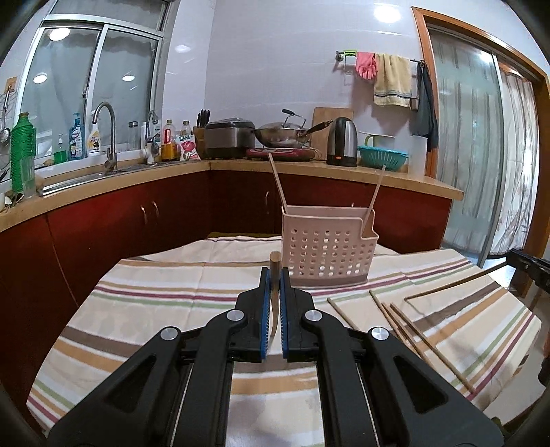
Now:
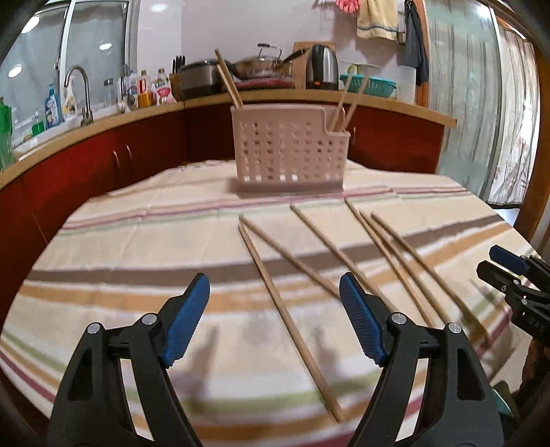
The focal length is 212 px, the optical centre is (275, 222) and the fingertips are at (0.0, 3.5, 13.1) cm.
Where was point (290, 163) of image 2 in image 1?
[329, 263]
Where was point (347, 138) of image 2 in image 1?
[376, 239]
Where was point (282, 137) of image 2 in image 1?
[325, 243]
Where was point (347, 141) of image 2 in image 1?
[376, 242]
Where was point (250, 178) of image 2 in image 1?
[294, 273]
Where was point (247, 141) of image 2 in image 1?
[295, 244]
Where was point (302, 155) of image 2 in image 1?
[339, 257]
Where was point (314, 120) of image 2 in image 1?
[352, 229]
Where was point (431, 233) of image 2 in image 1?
[436, 315]
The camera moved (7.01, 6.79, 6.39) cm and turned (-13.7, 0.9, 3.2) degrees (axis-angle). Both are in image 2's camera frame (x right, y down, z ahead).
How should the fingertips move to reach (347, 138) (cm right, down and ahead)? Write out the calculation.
Same point in image 1: (376, 239)
Lens distortion: too large to triangulate
Depth ≈ 30.6 cm
Right of the camera ≈ 11.5 cm
Down from the camera ≈ -13.4 cm
From the fingertips = (right, down, depth) - fingertips = (11.5, -13.4, 30.6) - (0.0, 3.5, 13.1) = (11.5, -16.9, 17.5) cm
Would closing now pinch that exact spot? no
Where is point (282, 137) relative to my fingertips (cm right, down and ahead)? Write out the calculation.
Same point in image 1: (325, 243)
Lens distortion: too large to triangulate
Depth ≈ 29.3 cm
Right of the camera ≈ 1.0 cm
Down from the camera ≈ -12.3 cm
From the fingertips = (right, down, depth) - fingertips = (1.0, -12.3, 29.3) - (0.0, 3.5, 13.1) = (1.0, -15.8, 16.2) cm
Would closing now pinch that exact spot? no
